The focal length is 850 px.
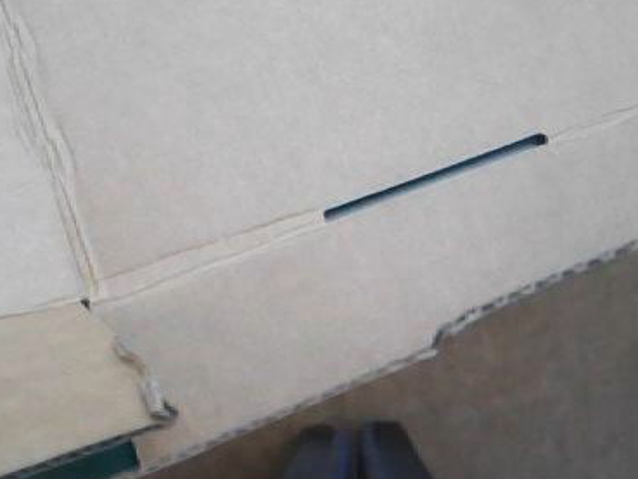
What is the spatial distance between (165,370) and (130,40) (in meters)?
0.088

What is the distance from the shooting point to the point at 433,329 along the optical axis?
209mm

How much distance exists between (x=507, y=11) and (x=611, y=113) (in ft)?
0.129

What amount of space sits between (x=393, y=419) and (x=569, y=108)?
0.447 ft

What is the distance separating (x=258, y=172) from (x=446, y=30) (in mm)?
64

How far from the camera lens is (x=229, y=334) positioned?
20.8 centimetres

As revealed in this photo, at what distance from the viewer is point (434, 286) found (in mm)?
213

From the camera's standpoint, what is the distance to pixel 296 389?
0.671 ft

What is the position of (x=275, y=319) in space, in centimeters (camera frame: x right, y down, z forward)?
(-1.1, 2.0, 20.9)

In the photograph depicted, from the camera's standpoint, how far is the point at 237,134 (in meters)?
0.222

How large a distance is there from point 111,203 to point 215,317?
39mm

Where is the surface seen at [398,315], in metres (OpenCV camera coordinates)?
(0.020, 0.019, 0.211)

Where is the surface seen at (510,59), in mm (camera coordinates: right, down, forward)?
(51, -48, 229)

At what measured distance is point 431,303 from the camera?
211mm

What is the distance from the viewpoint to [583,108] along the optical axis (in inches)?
8.90

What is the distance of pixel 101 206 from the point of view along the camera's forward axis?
0.216 metres

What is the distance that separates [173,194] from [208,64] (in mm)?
37

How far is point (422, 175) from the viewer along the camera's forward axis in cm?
22.1
